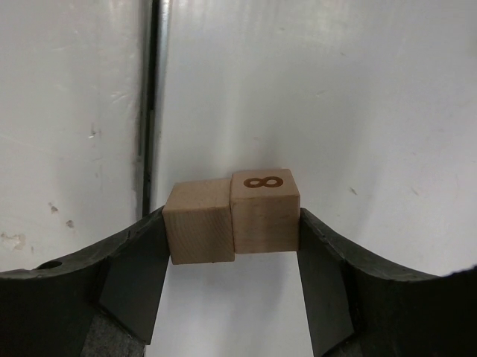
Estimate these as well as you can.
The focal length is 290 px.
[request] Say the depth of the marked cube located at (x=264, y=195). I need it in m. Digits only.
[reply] 0.125
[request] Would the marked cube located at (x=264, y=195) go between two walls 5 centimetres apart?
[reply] Yes.
